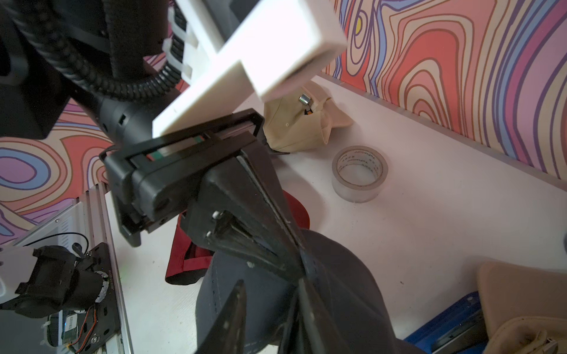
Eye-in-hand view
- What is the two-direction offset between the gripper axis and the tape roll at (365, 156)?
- You'd move 183 millimeters to the right and 59 millimeters down.
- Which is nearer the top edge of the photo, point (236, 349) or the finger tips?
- The finger tips are closer to the top edge than point (236, 349).
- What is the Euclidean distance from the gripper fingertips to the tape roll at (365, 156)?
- roughly 372 millimeters
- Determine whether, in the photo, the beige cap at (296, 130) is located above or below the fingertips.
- In the photo, the beige cap at (296, 130) is above the fingertips.
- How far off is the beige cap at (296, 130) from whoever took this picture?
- 406 millimeters.
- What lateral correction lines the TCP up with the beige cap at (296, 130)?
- It comes to 42 millimeters to the right.
